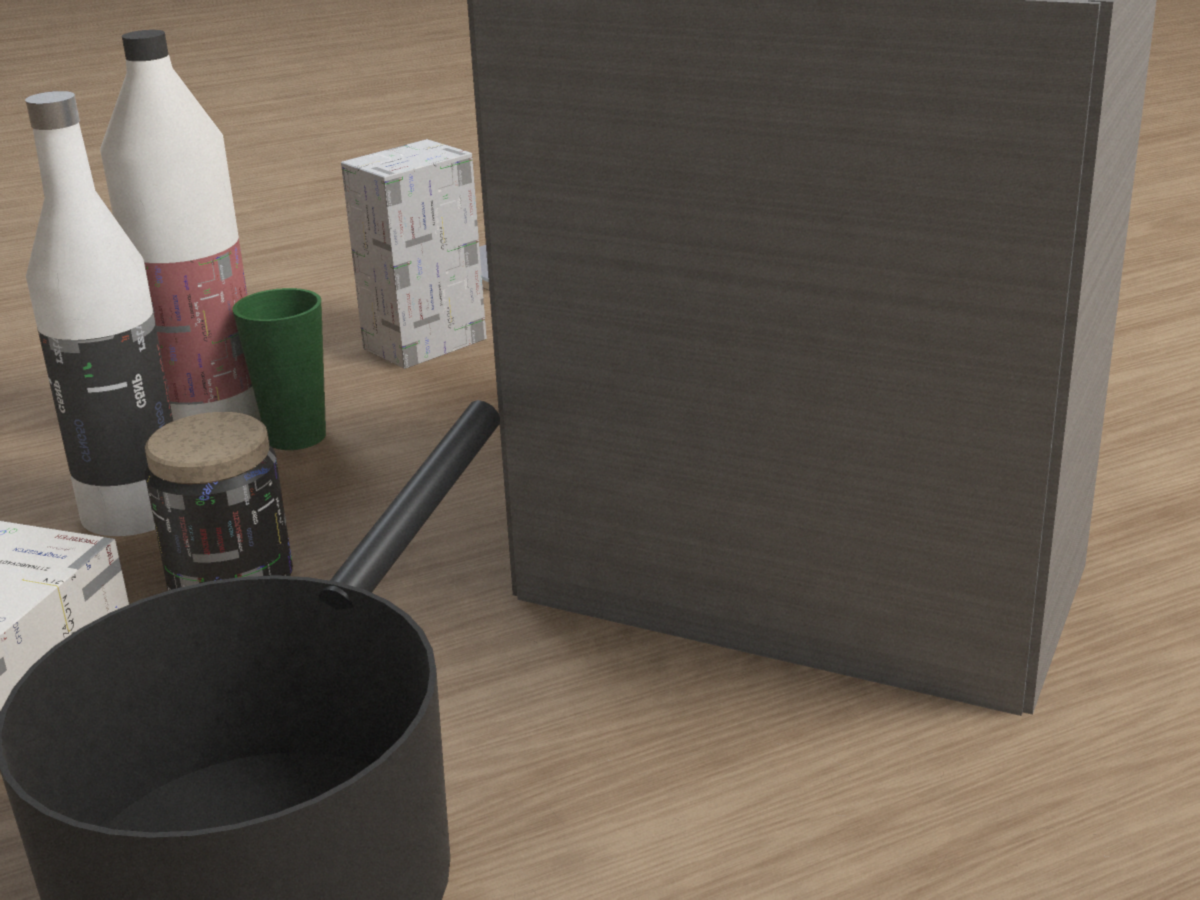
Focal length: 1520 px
1. What depth would a depth sensor at the camera report for the box @ x=415, y=251?
1.275 meters
2. What is the true 3D distance from the jar @ x=216, y=500 to the pot @ x=245, y=734?
0.168 meters
3. At what distance from the camera does the jar @ x=216, y=500 appear?
0.936 meters
4. Which of these two is further from the camera: the bottle @ x=94, y=330, the pot @ x=245, y=734?
the bottle
5. The bottle @ x=94, y=330 to the spot at x=482, y=558, how far?
0.296 meters
6. For this image, determine the depth of the spot at x=41, y=772.
0.733 meters
